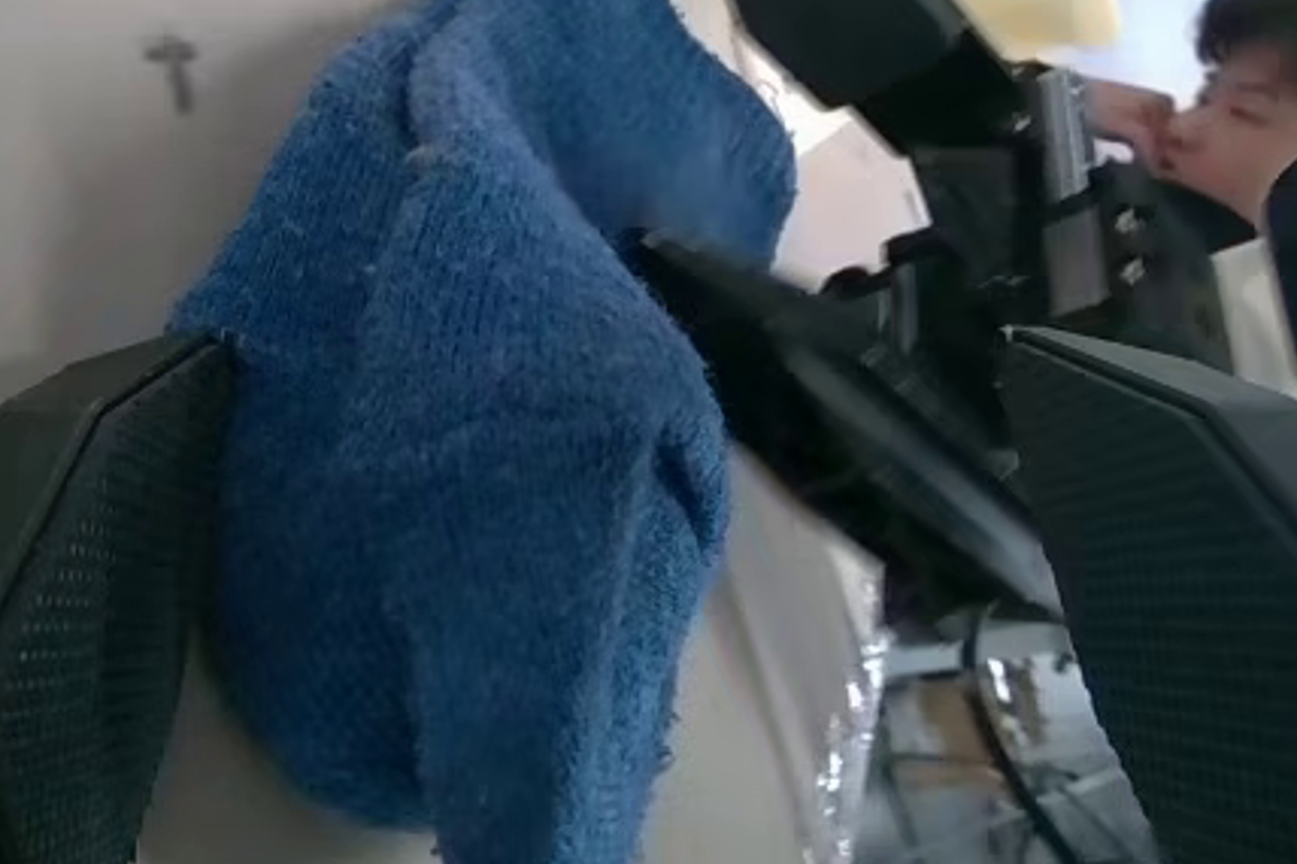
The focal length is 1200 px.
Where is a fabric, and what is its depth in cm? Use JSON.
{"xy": [474, 541], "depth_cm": 9.4}
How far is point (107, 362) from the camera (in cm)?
8.5
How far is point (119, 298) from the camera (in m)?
0.09
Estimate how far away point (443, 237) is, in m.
0.10
